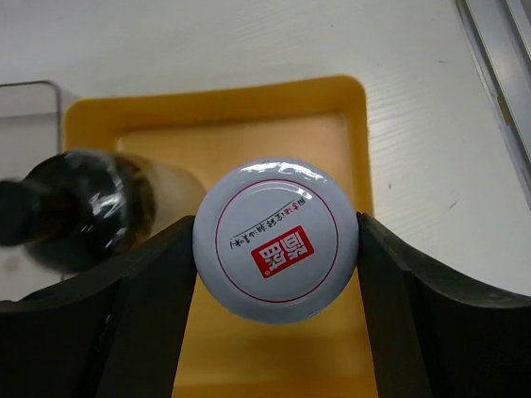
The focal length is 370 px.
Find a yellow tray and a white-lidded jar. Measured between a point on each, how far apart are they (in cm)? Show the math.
Yellow tray: pixel (311, 120), depth ~ 26.8 cm
White-lidded jar: pixel (275, 228), depth ~ 13.2 cm
Offset in the image plane ~ 6.1 cm
Depth offset = 26.8 - 13.2 = 13.6 cm
Distance = sqrt(offset in the image plane**2 + depth offset**2) = sqrt(6.1**2 + 13.6**2) = 14.9 cm
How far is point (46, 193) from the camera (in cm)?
13.9
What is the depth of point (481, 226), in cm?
25.8
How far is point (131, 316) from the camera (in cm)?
8.4
